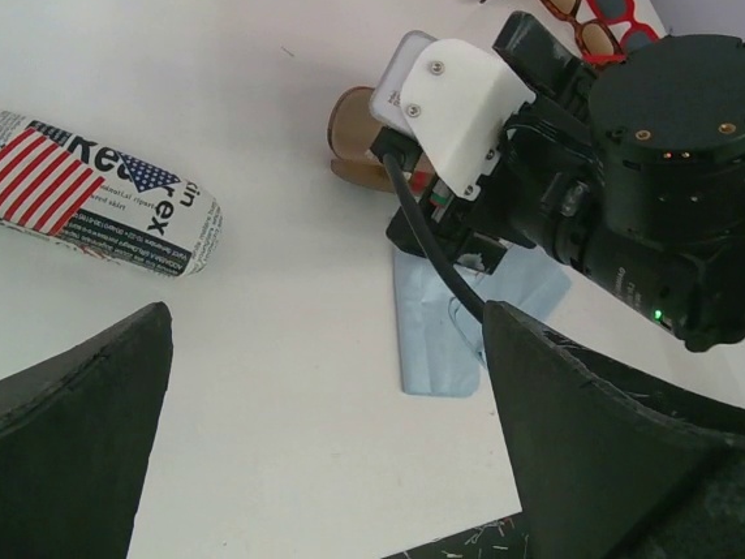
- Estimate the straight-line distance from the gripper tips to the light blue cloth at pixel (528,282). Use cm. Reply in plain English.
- Measured from the fingertips, the light blue cloth is 37.4 centimeters away.
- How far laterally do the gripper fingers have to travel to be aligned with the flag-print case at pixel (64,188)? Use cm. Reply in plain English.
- The off-center distance of the flag-print case from the gripper centerline is 14.9 centimeters left.
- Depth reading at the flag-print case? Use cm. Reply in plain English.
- Looking through the camera, the flag-print case is about 31.3 centimeters away.
